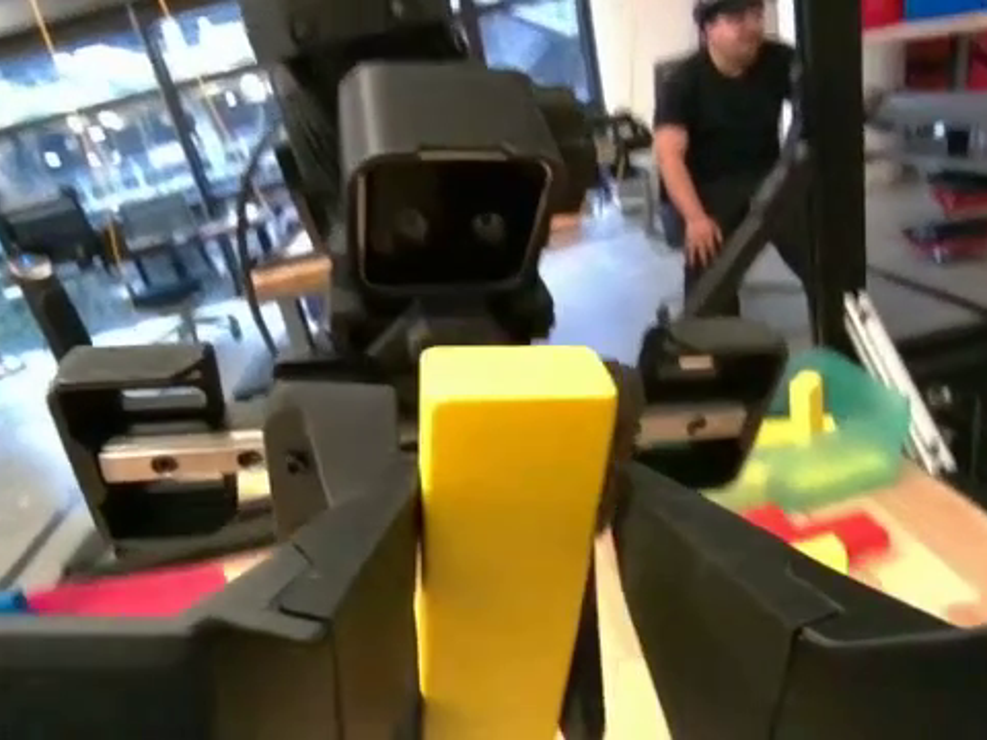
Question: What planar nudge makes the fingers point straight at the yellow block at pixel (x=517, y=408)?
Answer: Move the gripper 0.002 meters left and 0.021 meters up.

